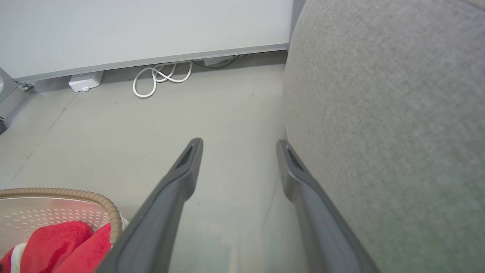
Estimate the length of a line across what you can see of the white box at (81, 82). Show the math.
True size ≈ 10.2 cm
Edge pixels: (69, 84), (101, 80)
Size in the image = √((101 - 69)² + (84 - 80)²) = 32 px
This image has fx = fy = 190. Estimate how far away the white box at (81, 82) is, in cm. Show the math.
Depth = focal length × true size / size in the image = 190 × 10.2 / 32 = 60.6 cm
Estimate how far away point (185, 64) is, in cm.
66.4
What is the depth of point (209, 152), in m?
0.436
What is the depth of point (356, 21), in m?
0.125
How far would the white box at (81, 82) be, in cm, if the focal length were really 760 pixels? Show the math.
Depth = focal length × true size / size in the image = 760 × 10.2 / 32 = 242.2 cm
